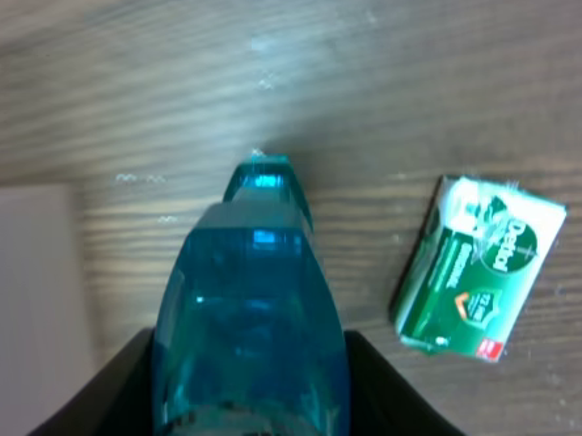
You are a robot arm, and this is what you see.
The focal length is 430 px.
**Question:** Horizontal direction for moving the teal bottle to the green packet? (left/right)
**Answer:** right

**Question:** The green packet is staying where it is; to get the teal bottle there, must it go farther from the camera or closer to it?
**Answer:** farther

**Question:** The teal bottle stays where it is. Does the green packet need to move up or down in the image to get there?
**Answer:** down

